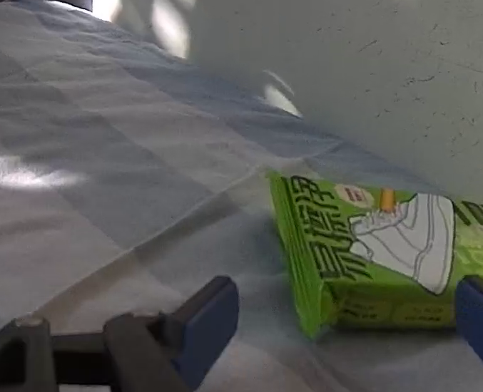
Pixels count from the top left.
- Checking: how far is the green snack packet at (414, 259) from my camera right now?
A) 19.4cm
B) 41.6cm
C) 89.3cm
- A)
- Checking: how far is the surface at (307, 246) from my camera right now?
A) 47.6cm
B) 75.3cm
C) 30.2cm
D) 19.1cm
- D)
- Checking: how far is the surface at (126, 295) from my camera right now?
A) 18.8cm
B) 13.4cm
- A)
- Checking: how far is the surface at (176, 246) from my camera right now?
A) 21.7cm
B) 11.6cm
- A)
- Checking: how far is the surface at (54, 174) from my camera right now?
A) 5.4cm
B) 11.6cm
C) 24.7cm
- C)
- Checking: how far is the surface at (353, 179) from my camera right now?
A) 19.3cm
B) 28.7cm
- B)
